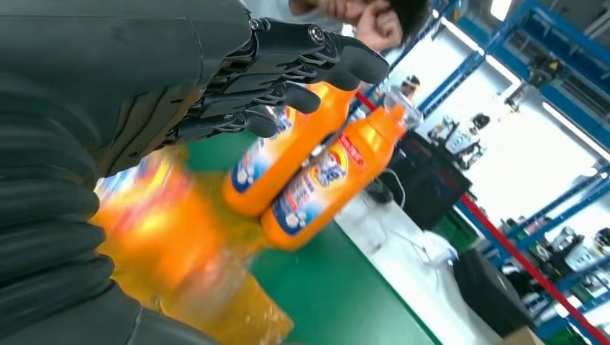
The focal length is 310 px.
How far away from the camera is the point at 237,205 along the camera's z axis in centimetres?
48.1

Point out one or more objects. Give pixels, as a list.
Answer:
- blurred bottle (165, 244)
